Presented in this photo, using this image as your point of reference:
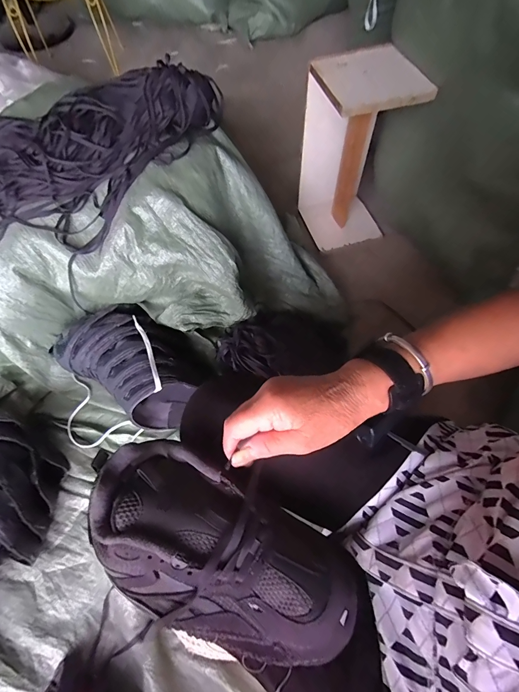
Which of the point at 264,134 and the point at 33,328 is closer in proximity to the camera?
the point at 33,328

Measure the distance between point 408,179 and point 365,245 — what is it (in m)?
0.199

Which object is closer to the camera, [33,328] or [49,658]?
[49,658]

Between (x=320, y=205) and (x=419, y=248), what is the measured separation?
350 mm

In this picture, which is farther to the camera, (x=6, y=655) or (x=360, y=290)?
(x=360, y=290)

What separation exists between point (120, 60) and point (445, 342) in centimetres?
219.0

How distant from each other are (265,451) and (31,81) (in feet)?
5.444

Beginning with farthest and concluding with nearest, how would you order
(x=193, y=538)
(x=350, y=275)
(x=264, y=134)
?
(x=264, y=134) → (x=350, y=275) → (x=193, y=538)

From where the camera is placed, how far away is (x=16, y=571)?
0.634 metres

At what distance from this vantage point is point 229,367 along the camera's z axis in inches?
29.09

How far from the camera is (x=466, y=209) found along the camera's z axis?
74.6 cm

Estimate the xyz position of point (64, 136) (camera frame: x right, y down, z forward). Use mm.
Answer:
(-372, -400, 623)

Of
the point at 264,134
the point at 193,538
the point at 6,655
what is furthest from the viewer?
the point at 264,134

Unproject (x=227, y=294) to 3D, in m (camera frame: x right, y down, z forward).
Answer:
(-0.069, -0.109, 0.698)

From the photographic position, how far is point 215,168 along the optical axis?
0.704 meters

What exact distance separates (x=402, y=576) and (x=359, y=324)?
67.7 cm

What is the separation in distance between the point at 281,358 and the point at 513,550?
53.0 cm

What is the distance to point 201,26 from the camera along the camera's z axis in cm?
184.3

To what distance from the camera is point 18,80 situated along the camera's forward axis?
1196mm

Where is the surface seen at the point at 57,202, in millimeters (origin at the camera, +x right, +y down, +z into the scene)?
(-397, -282, 641)

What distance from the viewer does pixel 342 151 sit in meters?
0.862

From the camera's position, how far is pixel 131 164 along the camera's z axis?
0.648m

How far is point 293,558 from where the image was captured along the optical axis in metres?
0.270
